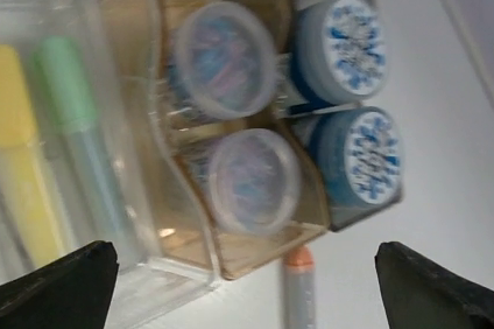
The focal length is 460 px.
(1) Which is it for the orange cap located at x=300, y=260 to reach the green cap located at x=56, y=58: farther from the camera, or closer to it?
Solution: Closer.
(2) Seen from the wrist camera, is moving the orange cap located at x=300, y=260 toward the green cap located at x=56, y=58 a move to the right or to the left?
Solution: Left.
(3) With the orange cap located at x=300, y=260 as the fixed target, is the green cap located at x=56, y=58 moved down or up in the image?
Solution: Down.
